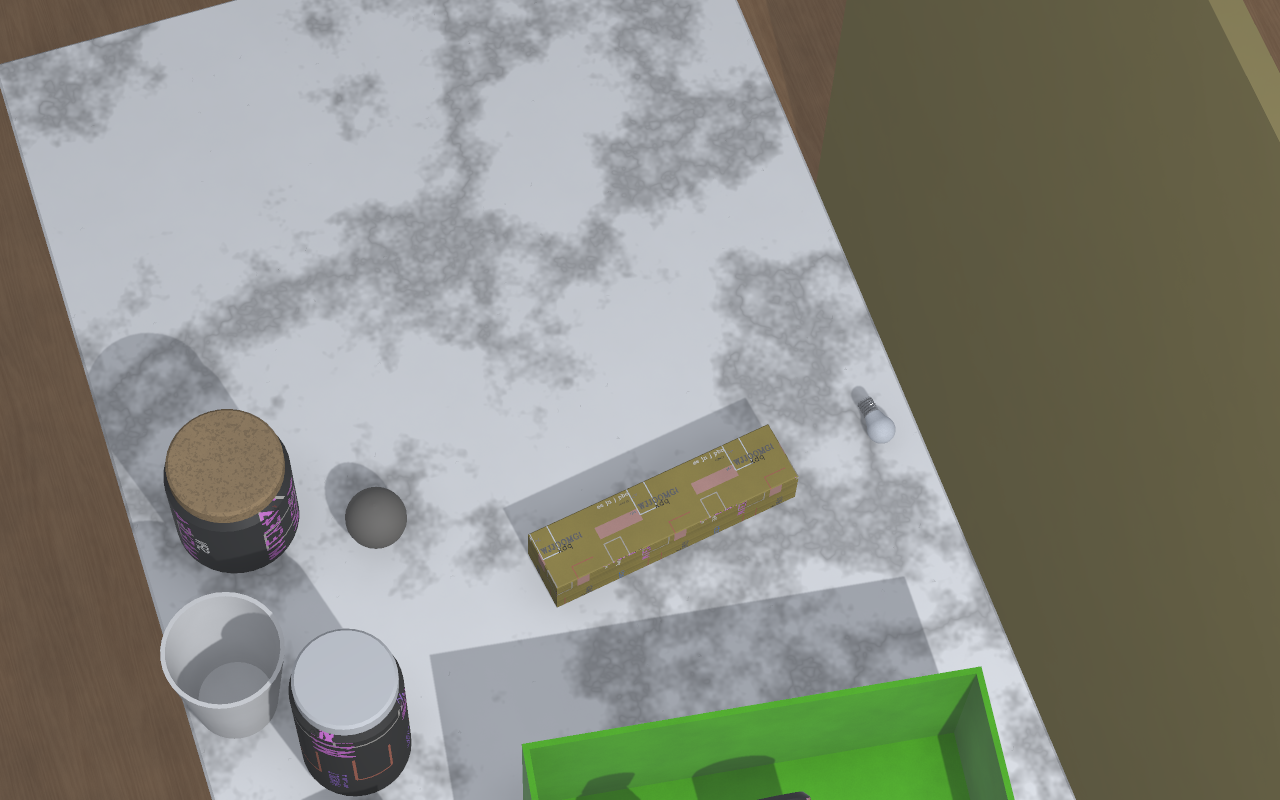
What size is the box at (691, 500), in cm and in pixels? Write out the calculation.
Physical span: about 19.1 cm
Edges: (539, 572), (786, 457)
Span in pixels = sqrt((786 - 539)^2 + (572 - 457)^2) = 272 px
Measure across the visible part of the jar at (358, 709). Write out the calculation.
Physical span: about 7.1 cm
Edges: (295, 725), (405, 699)
Span in pixels = sqrt((405 - 295)^2 + (725 - 699)^2) = 113 px
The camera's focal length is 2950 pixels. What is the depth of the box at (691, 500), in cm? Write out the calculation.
Distance = focal length * physical span / span in pixels = 2950 * 19.1 / 272 = 207.2 cm
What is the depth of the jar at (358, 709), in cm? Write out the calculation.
Distance = focal length * physical span / span in pixels = 2950 * 7.1 / 113 = 185.4 cm
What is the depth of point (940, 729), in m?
1.99
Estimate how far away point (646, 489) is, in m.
2.04
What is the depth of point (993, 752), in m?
1.88
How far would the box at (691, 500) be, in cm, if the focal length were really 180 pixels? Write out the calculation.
Distance = focal length * physical span / span in pixels = 180 * 19.1 / 272 = 12.6 cm
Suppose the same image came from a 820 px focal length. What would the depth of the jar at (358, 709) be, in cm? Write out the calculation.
Distance = focal length * physical span / span in pixels = 820 * 7.1 / 113 = 51.5 cm
